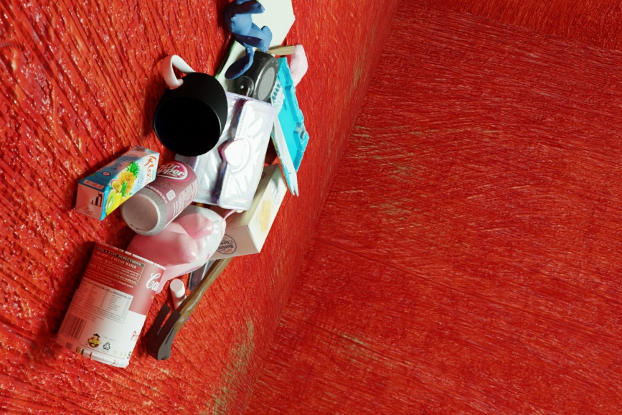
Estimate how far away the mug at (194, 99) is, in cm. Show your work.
Endpoints: (179, 57), (179, 155)
Physical span ~ 12.0 cm
Span in pixels = 155 - 57 = 98 px
Focal length ~ 660 px
Depth = focal length * physical span / span in pixels = 660 * 12.0 / 98 = 80.8 cm
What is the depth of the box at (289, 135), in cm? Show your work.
Endpoints: (281, 57), (296, 195)
Physical span ~ 24.6 cm
Span in pixels = sqrt((296 - 281)**2 + (195 - 57)**2) = 139 px
Depth = focal length * physical span / span in pixels = 660 * 24.6 / 139 = 116.8 cm
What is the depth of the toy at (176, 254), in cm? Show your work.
Endpoints: (127, 249), (225, 219)
Physical span ~ 13.9 cm
Span in pixels = sqrt((225 - 127)**2 + (249 - 219)**2) = 102 px
Depth = focal length * physical span / span in pixels = 660 * 13.9 / 102 = 89.9 cm
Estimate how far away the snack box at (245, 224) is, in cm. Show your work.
Endpoints: (274, 164), (234, 256)
Physical span ~ 17.5 cm
Span in pixels = sqrt((274 - 234)**2 + (256 - 164)**2) = 100 px
Depth = focal length * physical span / span in pixels = 660 * 17.5 / 100 = 115.5 cm
